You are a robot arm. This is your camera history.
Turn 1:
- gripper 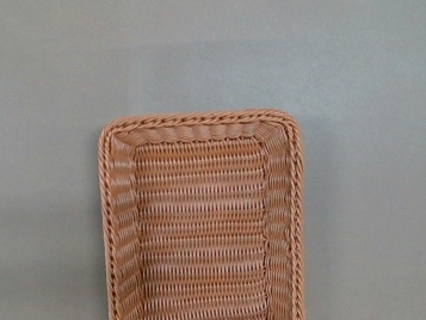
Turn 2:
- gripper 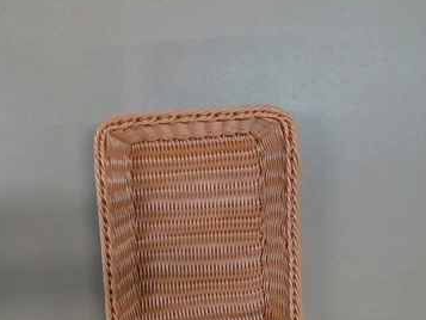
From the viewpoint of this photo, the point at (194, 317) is 62cm away.
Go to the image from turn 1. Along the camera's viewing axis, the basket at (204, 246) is 61cm out.
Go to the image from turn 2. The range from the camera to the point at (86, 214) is 61cm.
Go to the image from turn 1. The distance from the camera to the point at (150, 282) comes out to 61cm.
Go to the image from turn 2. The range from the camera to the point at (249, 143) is 60cm.
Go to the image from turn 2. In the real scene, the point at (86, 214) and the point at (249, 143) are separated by 24cm, point to point.
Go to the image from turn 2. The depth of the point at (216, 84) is 61cm.
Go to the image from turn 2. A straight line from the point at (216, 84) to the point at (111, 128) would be 15cm long.
